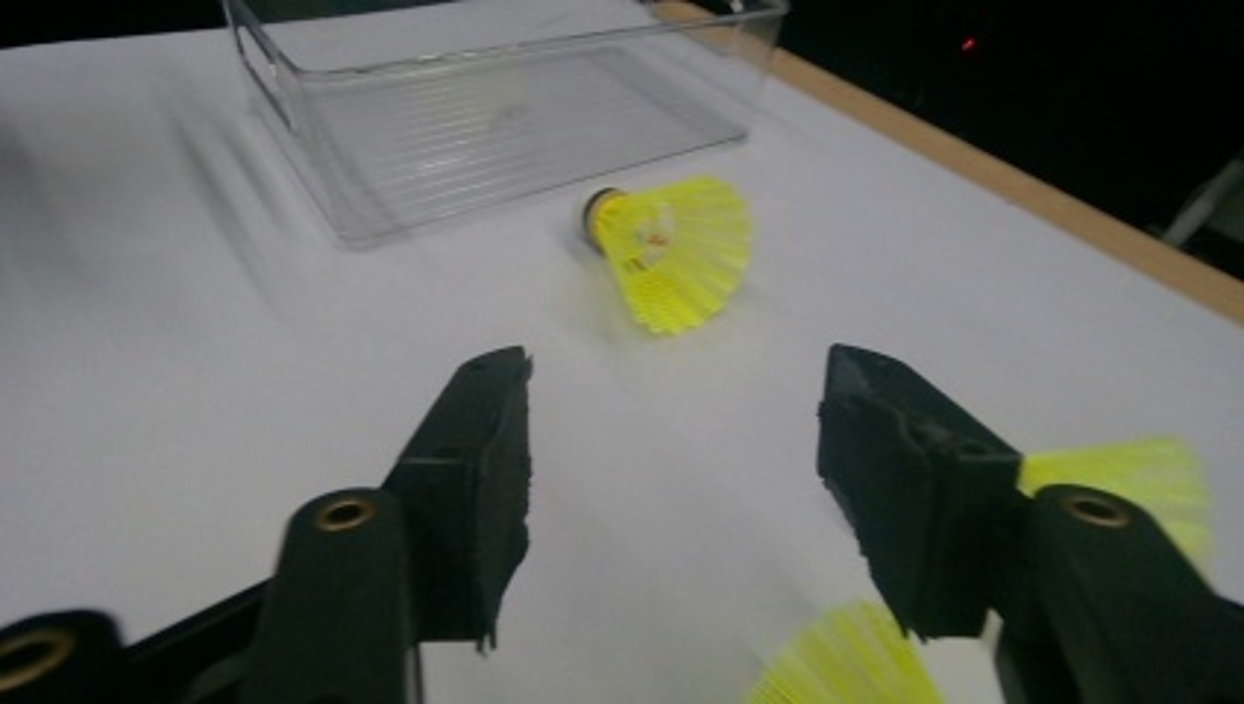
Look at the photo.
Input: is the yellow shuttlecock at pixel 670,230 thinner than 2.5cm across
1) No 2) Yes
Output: 1
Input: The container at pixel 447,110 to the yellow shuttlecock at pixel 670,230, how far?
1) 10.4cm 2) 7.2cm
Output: 1
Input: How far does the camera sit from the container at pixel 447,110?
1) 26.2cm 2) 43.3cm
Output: 1
